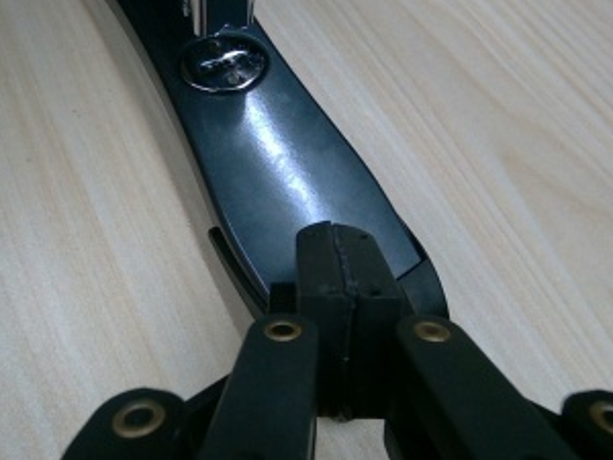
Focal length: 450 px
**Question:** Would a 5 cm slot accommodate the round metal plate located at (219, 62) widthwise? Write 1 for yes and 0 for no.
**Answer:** 1

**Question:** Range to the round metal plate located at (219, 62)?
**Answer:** Approximately 5.4 in.

